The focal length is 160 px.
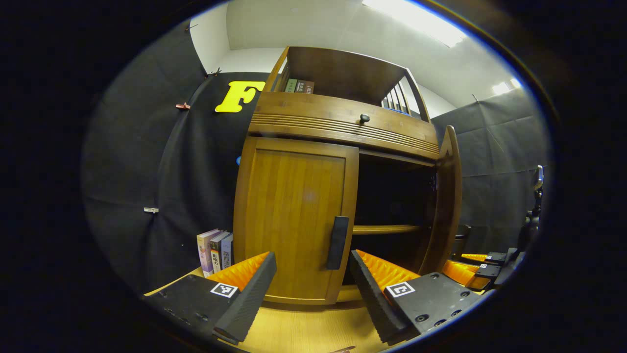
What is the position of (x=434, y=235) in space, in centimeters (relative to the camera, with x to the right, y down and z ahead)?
(36.3, 19.3, 33.2)

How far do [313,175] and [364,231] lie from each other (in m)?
0.203

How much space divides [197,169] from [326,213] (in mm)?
812

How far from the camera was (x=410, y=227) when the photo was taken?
14.98 inches

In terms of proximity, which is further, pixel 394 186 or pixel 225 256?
pixel 394 186

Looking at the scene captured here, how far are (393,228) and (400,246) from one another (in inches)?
8.44

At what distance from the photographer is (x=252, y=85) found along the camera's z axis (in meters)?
0.839

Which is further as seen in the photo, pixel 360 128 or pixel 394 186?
pixel 394 186

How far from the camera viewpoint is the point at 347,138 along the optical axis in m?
0.360

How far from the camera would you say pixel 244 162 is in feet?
1.127

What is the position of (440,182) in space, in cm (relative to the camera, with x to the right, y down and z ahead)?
(38.7, 1.6, 35.7)

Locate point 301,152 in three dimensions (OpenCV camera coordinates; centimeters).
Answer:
(-2.3, -6.7, 35.4)

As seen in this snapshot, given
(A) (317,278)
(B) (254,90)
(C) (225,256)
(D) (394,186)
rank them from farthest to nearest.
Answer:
(B) (254,90), (D) (394,186), (C) (225,256), (A) (317,278)

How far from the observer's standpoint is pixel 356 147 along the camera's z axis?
364 mm

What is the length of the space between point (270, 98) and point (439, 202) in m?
0.593

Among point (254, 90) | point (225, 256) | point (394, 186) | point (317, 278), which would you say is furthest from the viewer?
point (254, 90)

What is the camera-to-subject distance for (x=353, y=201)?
348 millimetres

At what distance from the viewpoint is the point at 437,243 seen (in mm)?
303

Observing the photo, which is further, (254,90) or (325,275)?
(254,90)

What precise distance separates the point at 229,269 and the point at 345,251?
0.964 ft

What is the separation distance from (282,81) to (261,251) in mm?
726

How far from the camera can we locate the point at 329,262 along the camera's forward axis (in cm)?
30.1

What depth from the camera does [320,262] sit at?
1.082ft
